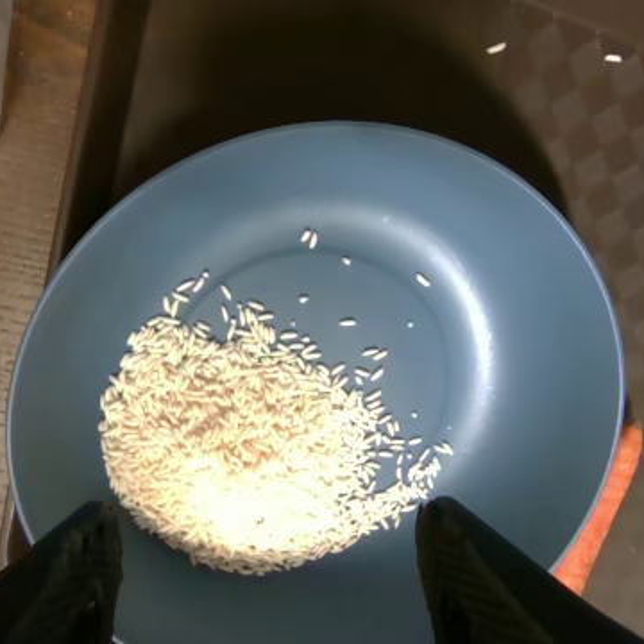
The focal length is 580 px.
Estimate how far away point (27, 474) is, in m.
0.182
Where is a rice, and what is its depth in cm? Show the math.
Position in the image: (240, 444)
Edges: (183, 550), (315, 363)
Span in pixels = √((315 − 183)² + (550 − 363)²) = 229 px
Real span ≈ 9.3 cm
Distance = focal length × real span ÷ span in pixels = 580 × 9.3 ÷ 229 = 23.6 cm
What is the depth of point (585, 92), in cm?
21.5
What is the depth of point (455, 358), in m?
0.232
